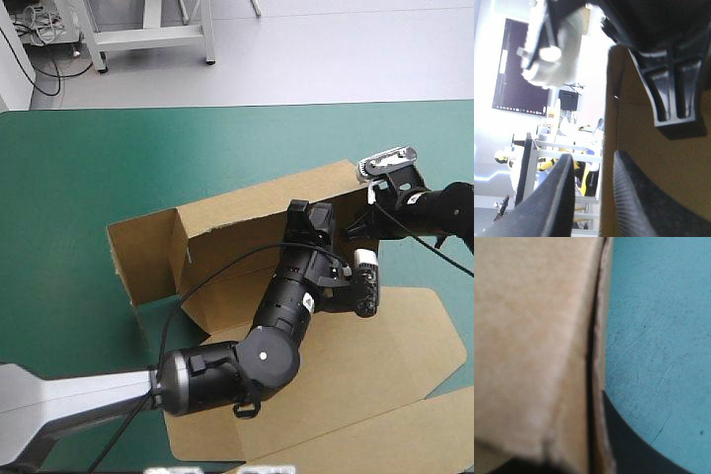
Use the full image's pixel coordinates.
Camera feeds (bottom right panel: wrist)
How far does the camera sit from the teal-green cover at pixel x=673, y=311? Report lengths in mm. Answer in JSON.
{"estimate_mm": 270}
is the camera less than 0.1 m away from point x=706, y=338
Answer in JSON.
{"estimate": false}
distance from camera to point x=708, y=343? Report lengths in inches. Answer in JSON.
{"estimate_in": 10.2}
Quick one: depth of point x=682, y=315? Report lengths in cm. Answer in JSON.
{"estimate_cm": 26.9}
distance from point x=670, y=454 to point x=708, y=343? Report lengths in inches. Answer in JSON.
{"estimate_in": 4.6}
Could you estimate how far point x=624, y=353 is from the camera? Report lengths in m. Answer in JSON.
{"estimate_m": 0.260}
